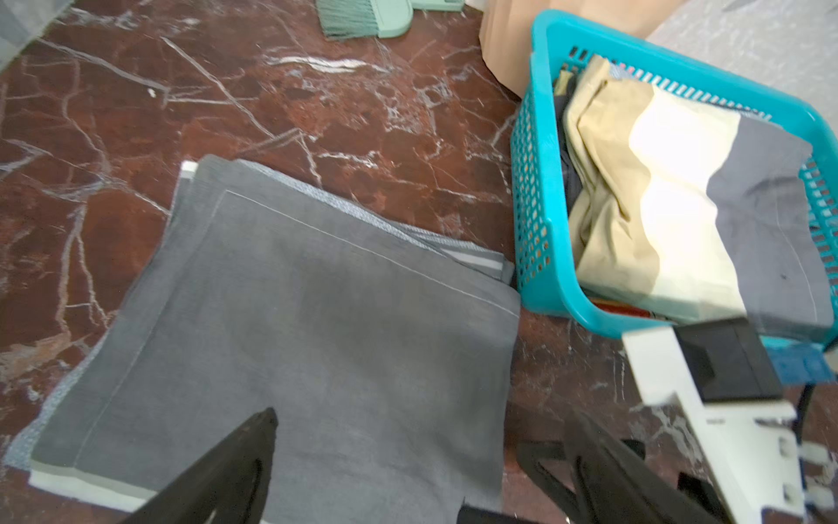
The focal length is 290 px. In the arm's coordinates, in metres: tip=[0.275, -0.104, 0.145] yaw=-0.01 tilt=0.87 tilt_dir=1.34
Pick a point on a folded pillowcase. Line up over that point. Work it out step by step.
Folded pillowcase: pixel (295, 295)
Where the gripper would land: (372, 401)
Offset right in the picture ≈ -0.063 m
Offset up in the picture ≈ 0.071 m
Picture right, in the arm's axes = (cos(yaw), sin(yaw)) = (cos(-0.01), sin(-0.01)) = (1.000, -0.010)
Picture up, in the arm's axes = (-sin(yaw), cos(yaw)) = (0.010, 1.000)
Move = offset right × picture right + offset up × picture up = -0.063 × (1.000, -0.010) + 0.071 × (0.010, 1.000) = (-0.062, 0.072) m
Target = tip + move = (0.275, -0.104) + (-0.062, 0.072) = (0.213, -0.032) m
Distance to move = √((-0.062)² + 0.072²) = 0.095 m
Already lined up (within 0.02 m)? 0.095 ≥ 0.02, so no
